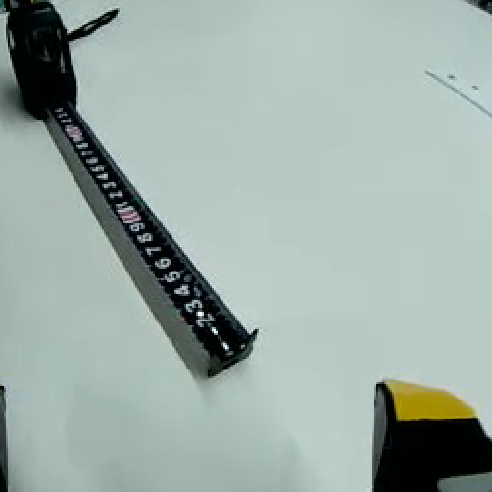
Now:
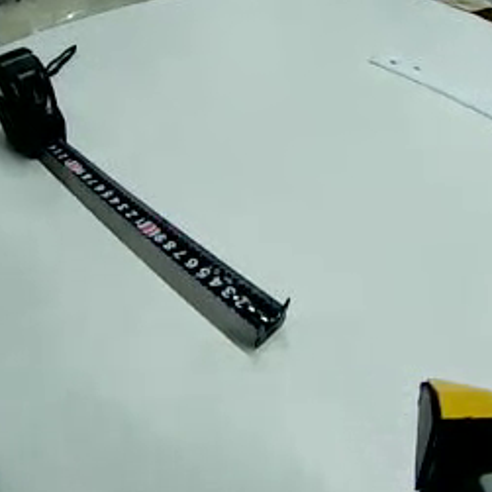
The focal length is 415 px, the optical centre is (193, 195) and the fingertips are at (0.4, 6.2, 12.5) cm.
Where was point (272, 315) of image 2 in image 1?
[234, 345]
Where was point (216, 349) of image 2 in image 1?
[169, 369]
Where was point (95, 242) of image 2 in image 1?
[75, 220]
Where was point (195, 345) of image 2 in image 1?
[149, 359]
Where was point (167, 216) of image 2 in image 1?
[149, 205]
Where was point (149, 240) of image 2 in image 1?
[125, 228]
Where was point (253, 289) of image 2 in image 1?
[222, 308]
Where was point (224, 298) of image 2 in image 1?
[186, 313]
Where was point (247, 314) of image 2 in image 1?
[207, 337]
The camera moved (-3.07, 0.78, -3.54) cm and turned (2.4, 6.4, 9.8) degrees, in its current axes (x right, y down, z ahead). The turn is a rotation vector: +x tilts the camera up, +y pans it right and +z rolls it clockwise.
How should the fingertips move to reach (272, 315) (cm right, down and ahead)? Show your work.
Same point in image 1: (234, 345)
Lens distortion: small
Corrected for the turn = (234, 345) rotated by (-2.4, -6.4, -9.8) degrees = (215, 358)
Parallax in x = 215 - 272 = -57 px
Pixels from centre = 215 - 193 = 22 px
Depth = (focal length × move right - pixels from centre × move ahead) / parallax = (415 × (-3.07) - 22 × (-3.54)) / (-57) = (-1274.05 - (-77.88)) / (-57) = -1196.17 / (-57) = 21.0 cm
Right of the camera ≈ 4.1 cm
Down from the camera ≈ 6.3 cm
Offset = (right, down, depth) - fingertips = (4.1, 6.3, 21.0) - (0.4, 6.2, 12.5) = (3.7, 0.1, 8.5) cm
Between the fingers? no
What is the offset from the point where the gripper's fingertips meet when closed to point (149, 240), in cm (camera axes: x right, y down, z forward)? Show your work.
Same point in image 1: (125, 228)
Lens distortion: small
Corrected for the turn = (125, 228) rotated by (-2.4, -6.4, -9.8) degrees = (84, 262)
Parallax in x = 84 - 149 = -65 px
Pixels from centre = 84 - 193 = -109 px
Depth = (focal length × move right - pixels from centre × move ahead) / parallax = (415 × (-3.07) - (-109) × (-3.54)) / (-65) = (-1274.05 - 385.86) / (-65) = -1659.91 / (-65) = 25.5 cm
Right of the camera = (x - centre x) × depth / focal length = (149 - 193) × 25.5 / 415 = -2.7 cm
Down from the camera = (y - centre y) × depth / focal length = (240 - 195) × 25.5 / 415 = 2.8 cm
Offset = (right, down, depth) - fingertips = (-2.7, 2.8, 25.5) - (0.4, 6.2, 12.5) = (-3.1, -3.4, 13.0) cm
Between the fingers? no
